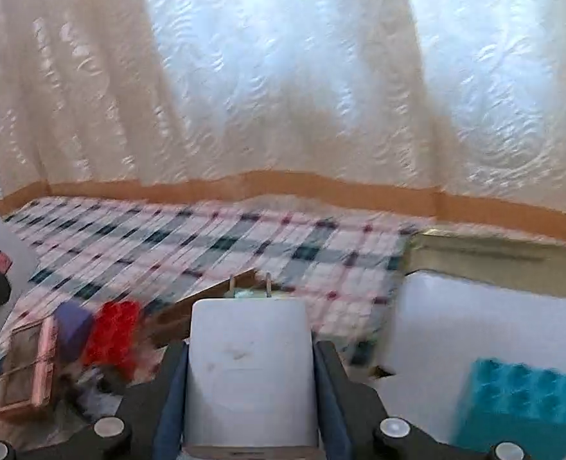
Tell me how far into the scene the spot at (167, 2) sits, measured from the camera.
about 0.344 m

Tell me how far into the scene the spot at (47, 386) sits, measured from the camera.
about 0.191 m

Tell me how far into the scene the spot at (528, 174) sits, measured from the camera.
about 0.315 m

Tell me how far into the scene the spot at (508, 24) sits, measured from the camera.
about 0.254 m

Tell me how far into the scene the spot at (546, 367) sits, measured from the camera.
about 0.195 m

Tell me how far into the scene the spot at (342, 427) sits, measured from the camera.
about 0.079 m

